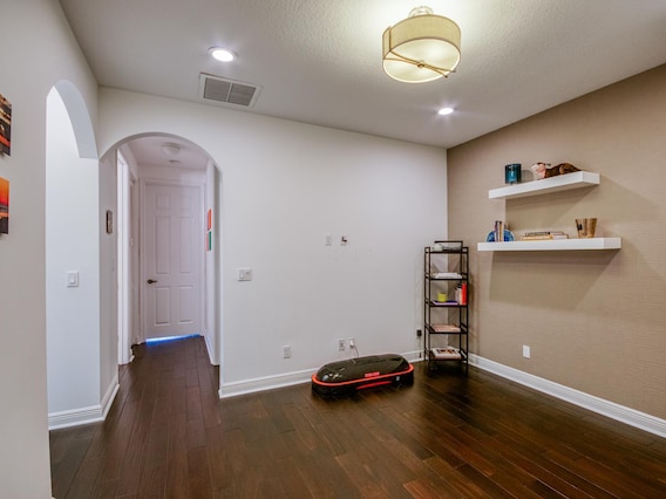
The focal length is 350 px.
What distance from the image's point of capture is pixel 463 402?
3018 mm

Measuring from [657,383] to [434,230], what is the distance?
2.47 m

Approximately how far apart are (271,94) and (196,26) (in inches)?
35.6

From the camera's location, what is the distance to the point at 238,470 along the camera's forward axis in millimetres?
2161

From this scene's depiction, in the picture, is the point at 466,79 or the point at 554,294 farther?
the point at 554,294

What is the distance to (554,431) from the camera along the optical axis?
8.20 ft

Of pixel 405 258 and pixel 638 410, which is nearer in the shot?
pixel 638 410

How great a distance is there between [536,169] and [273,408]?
3.06 metres

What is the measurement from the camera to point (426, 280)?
13.8 feet

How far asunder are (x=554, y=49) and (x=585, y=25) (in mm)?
246

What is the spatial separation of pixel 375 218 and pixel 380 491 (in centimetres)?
267

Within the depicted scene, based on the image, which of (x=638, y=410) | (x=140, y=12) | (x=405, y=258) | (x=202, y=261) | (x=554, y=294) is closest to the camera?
(x=140, y=12)

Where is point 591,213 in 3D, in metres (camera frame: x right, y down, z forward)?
(2.14, -0.30, 2.82)

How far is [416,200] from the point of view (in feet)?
13.8

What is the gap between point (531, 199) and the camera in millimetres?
3341

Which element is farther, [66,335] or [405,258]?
[405,258]

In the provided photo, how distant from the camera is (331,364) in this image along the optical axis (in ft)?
11.2

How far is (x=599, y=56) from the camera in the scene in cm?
230

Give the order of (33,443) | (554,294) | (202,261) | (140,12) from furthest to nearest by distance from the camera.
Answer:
(202,261) → (554,294) → (140,12) → (33,443)

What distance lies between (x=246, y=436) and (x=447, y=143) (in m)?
3.68

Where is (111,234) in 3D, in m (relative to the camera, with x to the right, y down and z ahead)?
(-2.00, -0.13, 3.32)

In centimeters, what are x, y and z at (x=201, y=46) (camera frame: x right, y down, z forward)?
(-84, -131, 232)

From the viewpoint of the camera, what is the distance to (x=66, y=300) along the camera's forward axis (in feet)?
8.93
